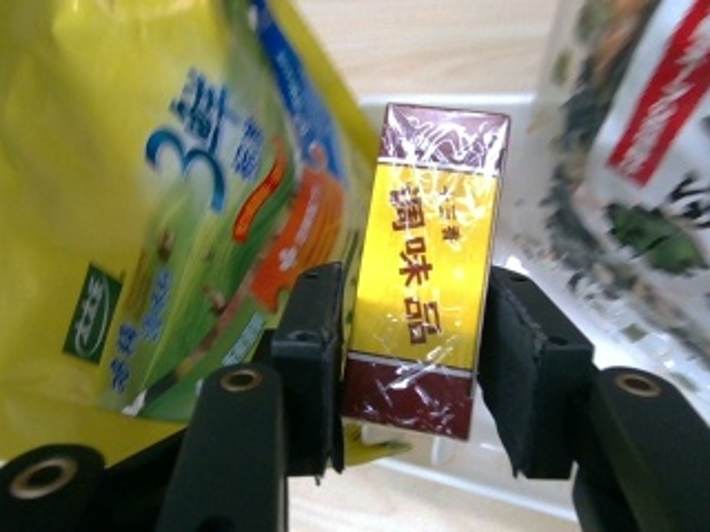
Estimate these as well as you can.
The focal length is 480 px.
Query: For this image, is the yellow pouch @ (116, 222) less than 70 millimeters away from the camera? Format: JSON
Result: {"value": false}
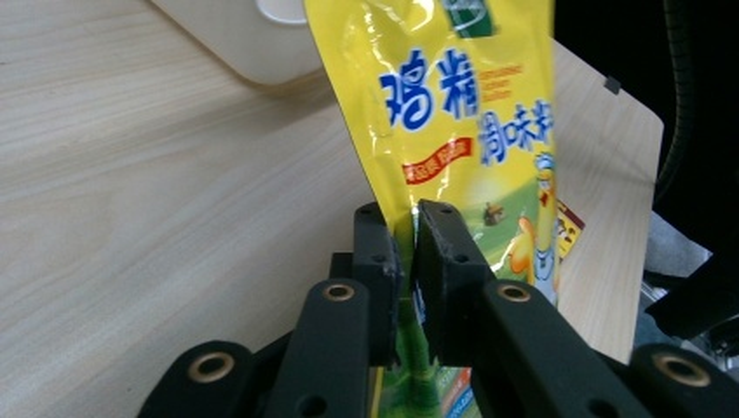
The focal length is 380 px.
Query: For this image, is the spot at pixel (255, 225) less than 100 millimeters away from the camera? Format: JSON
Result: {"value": false}
